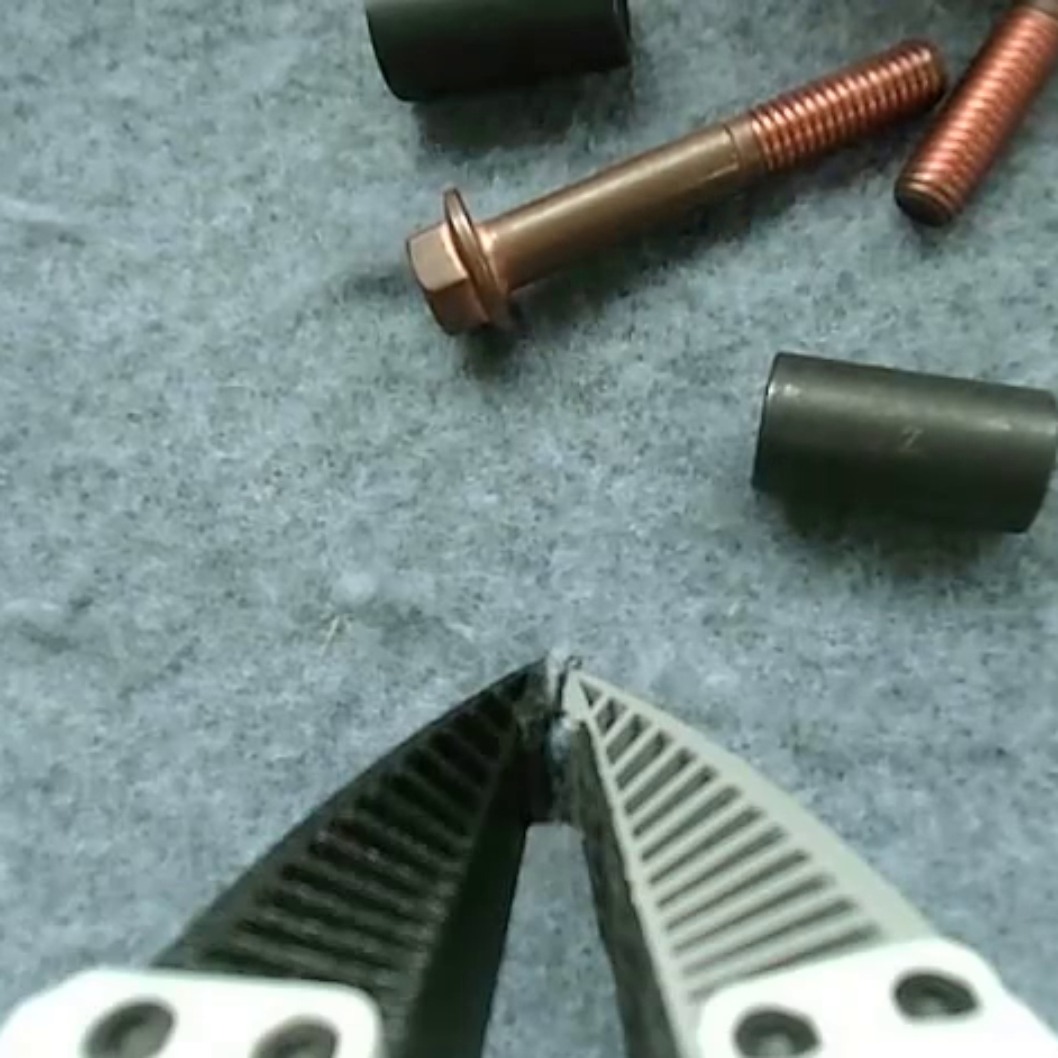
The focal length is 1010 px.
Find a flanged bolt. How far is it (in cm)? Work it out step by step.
Pixel: (652, 189)
Endpoints: (416, 277), (918, 113)
Size in the image = √((918 − 416)² + (277 − 113)²) = 528 px
Physical size ≈ 7.1 cm
Distance from the camera = focal length × physical size ÷ size in the image = 1010 × 7.1 ÷ 528 = 13.6 cm
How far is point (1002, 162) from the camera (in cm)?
13.8
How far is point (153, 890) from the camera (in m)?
0.15
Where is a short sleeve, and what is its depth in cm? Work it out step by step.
Pixel: (910, 441)
Endpoints: (761, 424), (1054, 466)
Size in the image = √((1054 − 761)² + (466 − 424)²) = 296 px
Physical size ≈ 3.4 cm
Distance from the camera = focal length × physical size ÷ size in the image = 1010 × 3.4 ÷ 296 = 11.6 cm
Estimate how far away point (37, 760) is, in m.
0.15
